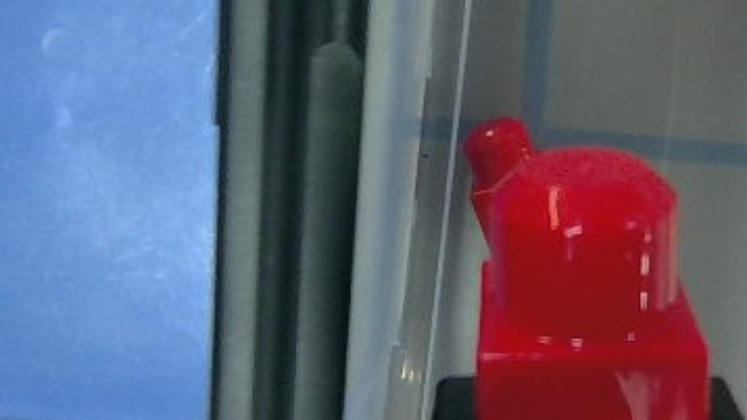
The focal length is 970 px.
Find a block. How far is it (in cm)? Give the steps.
Position in the image: (585, 356)
Opposite edges: (477, 359), (708, 353)
Size in the image = sqrt((708 - 477)^2 + (359 - 353)^2) = 231 px
Actual size: about 3.0 cm
Depth = focal length * actual size / size in the image = 970 * 3.0 / 231 = 12.6 cm
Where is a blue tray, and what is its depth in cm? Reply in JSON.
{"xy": [21, 1], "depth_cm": 39.1}
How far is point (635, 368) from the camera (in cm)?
12.2
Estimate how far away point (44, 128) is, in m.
0.40
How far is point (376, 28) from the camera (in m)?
0.23
